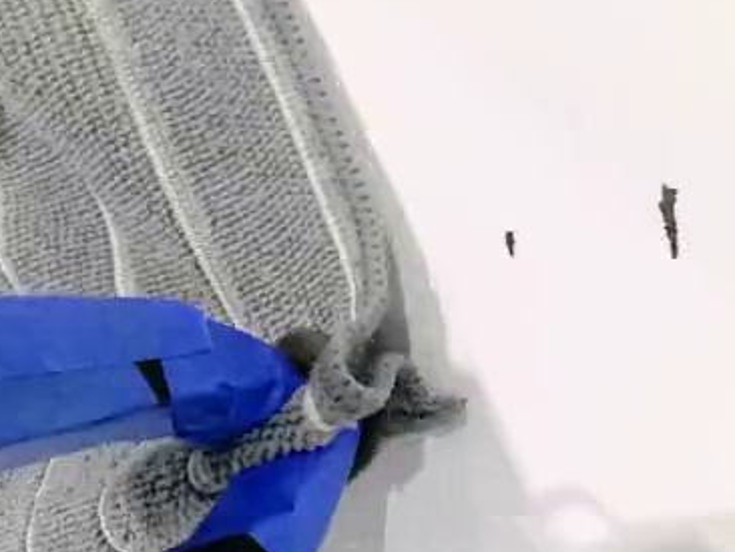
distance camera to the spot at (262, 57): 15.1 cm
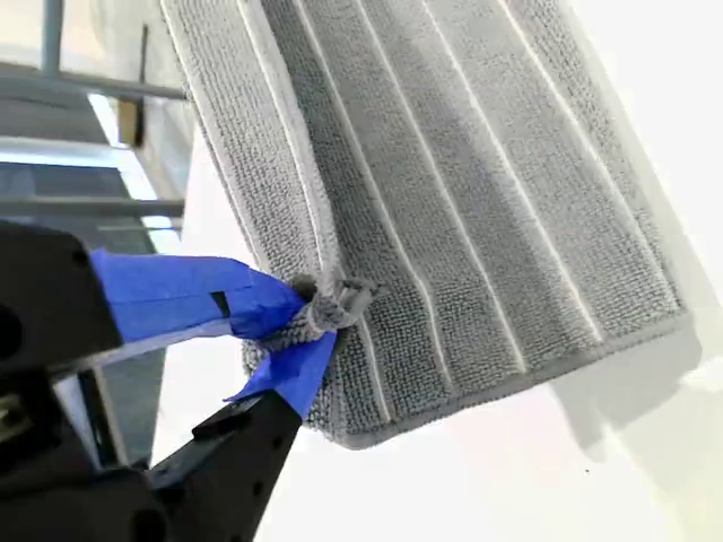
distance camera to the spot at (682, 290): 16.5 cm
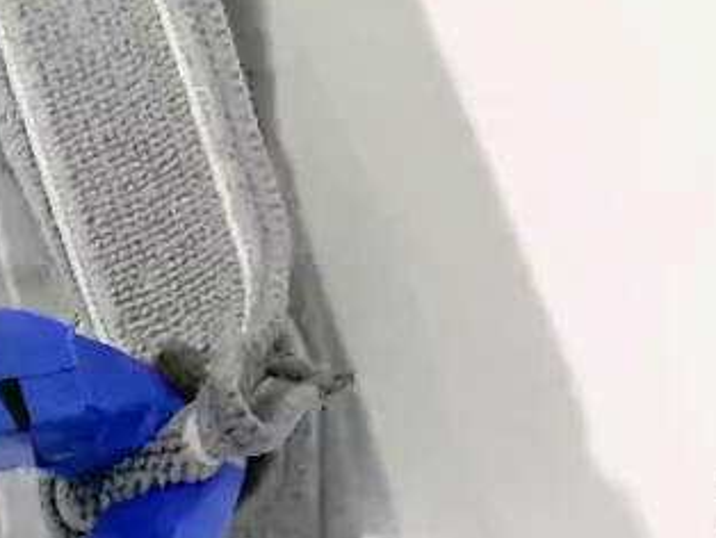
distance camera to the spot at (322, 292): 22.3 cm
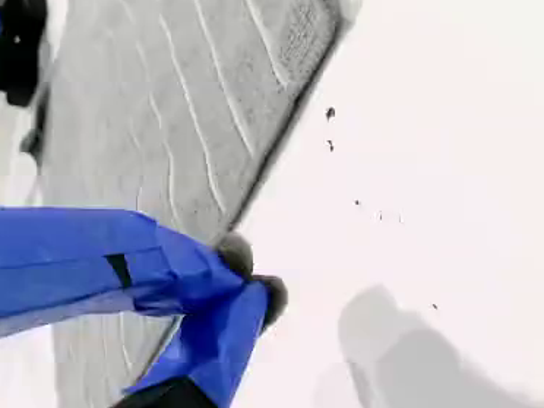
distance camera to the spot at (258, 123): 19.0 cm
